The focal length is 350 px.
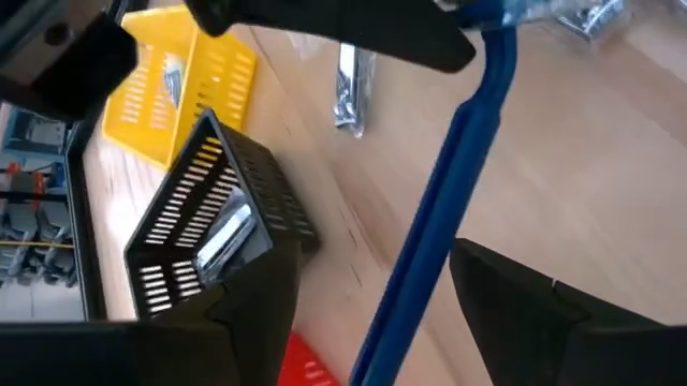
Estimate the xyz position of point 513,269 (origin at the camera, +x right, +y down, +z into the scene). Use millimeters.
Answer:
(39, 17, 80)

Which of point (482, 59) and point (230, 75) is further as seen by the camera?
point (230, 75)

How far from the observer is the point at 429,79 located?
0.176 meters

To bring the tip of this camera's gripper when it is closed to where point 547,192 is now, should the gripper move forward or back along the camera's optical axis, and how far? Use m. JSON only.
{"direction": "forward", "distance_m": 0.030}

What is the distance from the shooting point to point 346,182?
0.674ft

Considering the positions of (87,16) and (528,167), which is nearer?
(87,16)

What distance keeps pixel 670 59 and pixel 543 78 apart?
0.127 feet

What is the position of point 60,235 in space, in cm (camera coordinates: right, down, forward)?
(-198.7, 27.3, 239.1)

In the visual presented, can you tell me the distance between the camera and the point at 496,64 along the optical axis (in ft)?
0.288

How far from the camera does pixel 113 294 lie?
0.417 m

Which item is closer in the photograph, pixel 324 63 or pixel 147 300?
pixel 324 63

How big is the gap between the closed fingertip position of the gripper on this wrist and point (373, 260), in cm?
8.1

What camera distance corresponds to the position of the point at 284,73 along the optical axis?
0.817ft

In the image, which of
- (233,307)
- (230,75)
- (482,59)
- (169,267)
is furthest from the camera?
(169,267)

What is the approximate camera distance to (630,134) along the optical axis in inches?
4.89

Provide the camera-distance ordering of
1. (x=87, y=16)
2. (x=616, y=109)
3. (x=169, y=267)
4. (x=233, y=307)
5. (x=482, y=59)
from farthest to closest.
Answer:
(x=169, y=267) > (x=482, y=59) > (x=616, y=109) > (x=87, y=16) > (x=233, y=307)

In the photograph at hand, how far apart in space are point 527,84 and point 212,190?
8.37 inches

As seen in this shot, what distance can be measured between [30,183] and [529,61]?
10.300 ft

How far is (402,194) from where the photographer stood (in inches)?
7.13

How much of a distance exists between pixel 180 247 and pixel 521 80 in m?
0.270

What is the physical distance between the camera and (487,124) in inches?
3.44

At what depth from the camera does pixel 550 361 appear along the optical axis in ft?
0.207

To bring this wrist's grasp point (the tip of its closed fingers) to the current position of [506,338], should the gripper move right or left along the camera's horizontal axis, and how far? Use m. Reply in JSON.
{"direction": "right", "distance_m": 0.025}

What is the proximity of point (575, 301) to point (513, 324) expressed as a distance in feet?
0.045

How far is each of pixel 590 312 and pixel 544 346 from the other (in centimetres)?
1.0

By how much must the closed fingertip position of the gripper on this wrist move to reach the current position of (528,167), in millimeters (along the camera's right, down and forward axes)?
(66, -31, 35)

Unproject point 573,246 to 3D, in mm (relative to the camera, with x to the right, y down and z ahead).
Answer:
(87, 19, 132)
